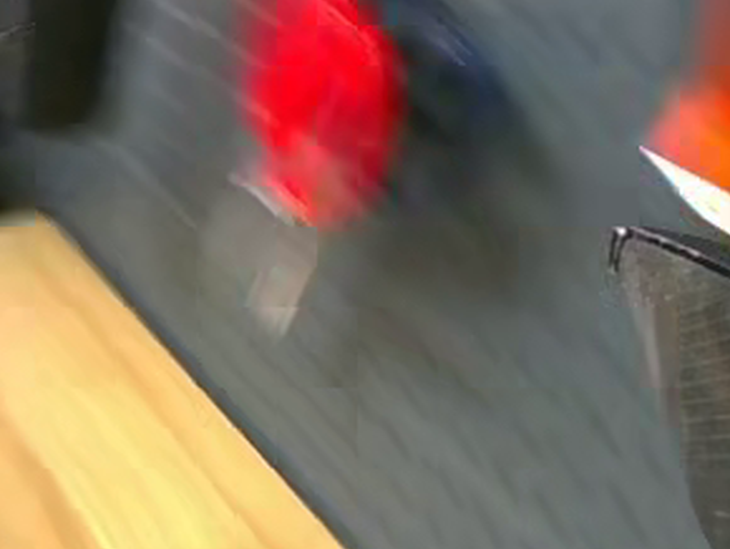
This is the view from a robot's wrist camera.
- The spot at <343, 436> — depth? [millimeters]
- I'd estimate 498 millimeters.
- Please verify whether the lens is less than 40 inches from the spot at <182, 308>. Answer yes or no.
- yes
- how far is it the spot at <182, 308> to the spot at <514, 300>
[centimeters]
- Estimated: 26.8 centimeters.
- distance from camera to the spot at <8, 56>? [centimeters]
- 43.9 centimeters or so.
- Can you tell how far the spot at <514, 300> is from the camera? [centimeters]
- It's 37.2 centimeters away.
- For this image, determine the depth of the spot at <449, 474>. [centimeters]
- Around 44.3 centimeters.
